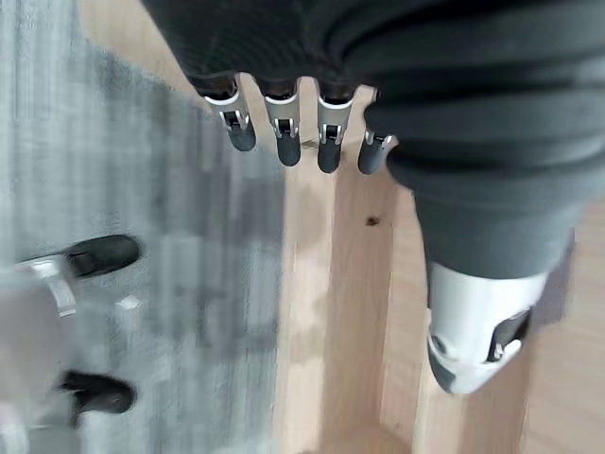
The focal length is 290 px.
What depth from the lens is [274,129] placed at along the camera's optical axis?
16.0 cm

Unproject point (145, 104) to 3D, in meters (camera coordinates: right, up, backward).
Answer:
(-0.290, 0.248, -0.531)

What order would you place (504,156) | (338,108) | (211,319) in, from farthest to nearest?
(211,319), (338,108), (504,156)

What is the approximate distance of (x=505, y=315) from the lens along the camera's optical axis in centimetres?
6.0

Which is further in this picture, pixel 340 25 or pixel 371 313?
pixel 371 313

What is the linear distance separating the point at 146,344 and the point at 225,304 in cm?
16.2

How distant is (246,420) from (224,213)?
0.487m

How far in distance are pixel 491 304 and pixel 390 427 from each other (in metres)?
0.813

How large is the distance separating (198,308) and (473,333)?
0.628 metres

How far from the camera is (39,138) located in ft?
1.532

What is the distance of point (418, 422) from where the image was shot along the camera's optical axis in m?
0.376

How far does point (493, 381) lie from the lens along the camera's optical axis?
449mm

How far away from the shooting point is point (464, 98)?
4.4 cm

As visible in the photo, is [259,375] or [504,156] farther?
[259,375]

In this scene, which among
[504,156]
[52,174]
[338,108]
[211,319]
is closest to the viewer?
[504,156]

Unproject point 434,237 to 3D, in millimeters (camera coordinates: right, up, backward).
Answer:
(26, 1, -60)

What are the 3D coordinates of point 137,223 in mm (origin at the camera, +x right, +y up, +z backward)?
(-313, 36, -547)

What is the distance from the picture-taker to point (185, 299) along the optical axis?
0.607 m

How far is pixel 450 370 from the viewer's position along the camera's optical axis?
7.6 centimetres

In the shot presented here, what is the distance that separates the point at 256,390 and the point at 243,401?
0.122ft

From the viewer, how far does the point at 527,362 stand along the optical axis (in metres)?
0.501

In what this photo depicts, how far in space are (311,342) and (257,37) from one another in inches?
25.98

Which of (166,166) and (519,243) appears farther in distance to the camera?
(166,166)
